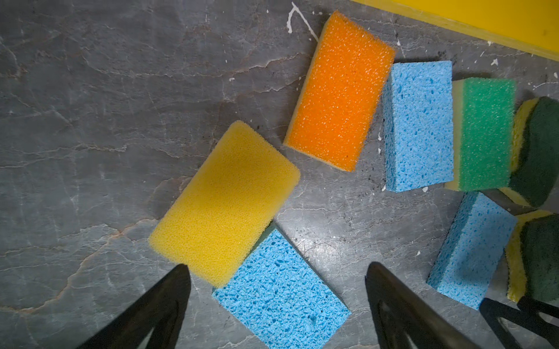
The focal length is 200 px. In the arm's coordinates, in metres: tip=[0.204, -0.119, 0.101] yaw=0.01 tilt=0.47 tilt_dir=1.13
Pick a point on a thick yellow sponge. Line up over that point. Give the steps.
Thick yellow sponge: at (225, 202)
Going straight down, the gripper lands at: (259, 228)
Offset right in the picture ≈ -0.027 m
Offset up in the picture ≈ 0.021 m
Picture right, in the arm's axes = (cos(yaw), sin(yaw)) = (cos(0.01), sin(0.01)) = (1.000, 0.010)
Picture up, in the arm's axes = (-sin(yaw), cos(yaw)) = (-0.010, 1.000)
Move = offset right × picture right + offset up × picture up = -0.027 × (1.000, 0.010) + 0.021 × (-0.010, 1.000) = (-0.027, 0.021) m
Target = tip + move = (0.204, -0.119) + (-0.027, 0.021) = (0.177, -0.098) m
Distance to move = √((-0.027)² + 0.021²) = 0.034 m
Lined up before moving (within 0.02 m)? 0.034 ≥ 0.02, so no
